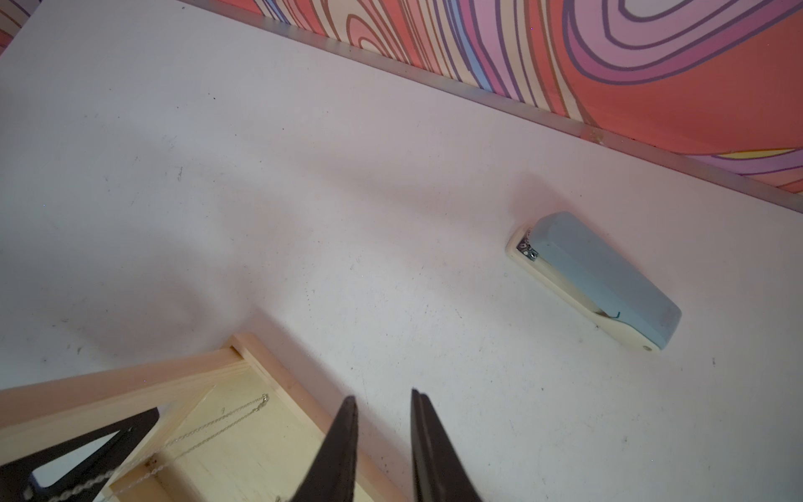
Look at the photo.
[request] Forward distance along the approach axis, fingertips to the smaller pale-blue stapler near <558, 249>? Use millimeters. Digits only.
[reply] 154
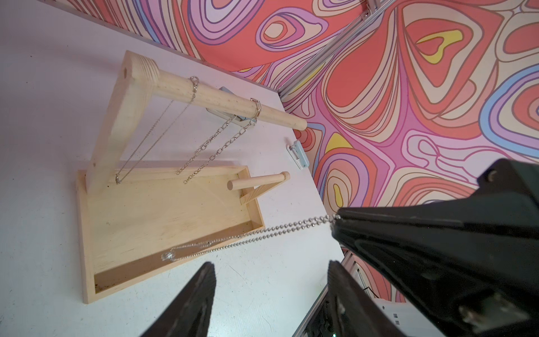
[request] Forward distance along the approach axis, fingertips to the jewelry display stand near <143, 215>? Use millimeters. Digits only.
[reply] 174
